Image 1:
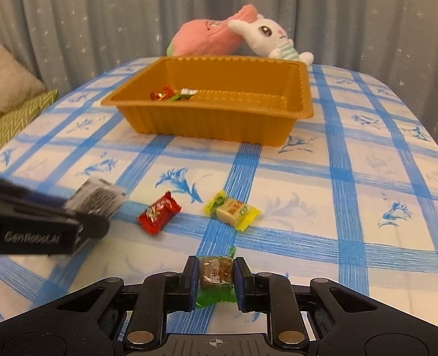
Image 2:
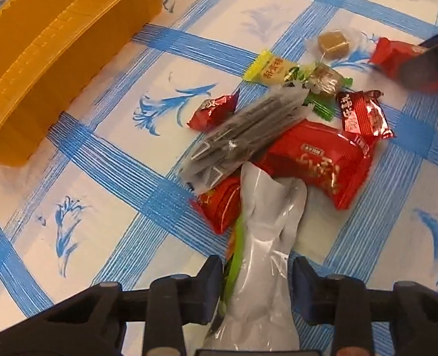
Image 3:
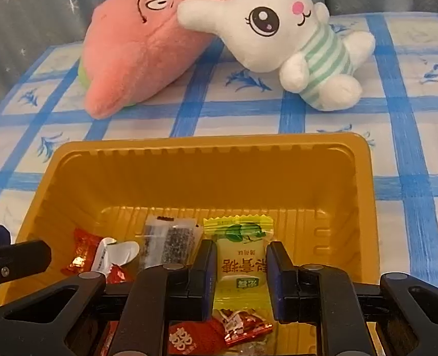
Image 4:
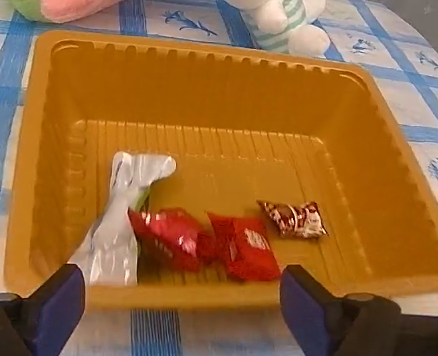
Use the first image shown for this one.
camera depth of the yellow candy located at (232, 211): 8.7 inches
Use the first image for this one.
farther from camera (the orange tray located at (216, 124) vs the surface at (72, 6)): The surface at (72, 6)
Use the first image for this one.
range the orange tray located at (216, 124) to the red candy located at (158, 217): 5.8 inches
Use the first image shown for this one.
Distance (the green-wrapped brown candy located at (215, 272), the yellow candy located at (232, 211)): 3.8 inches
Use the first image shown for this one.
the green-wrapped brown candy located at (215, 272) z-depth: 5.0 inches
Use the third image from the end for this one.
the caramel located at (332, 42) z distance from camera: 8.5 inches
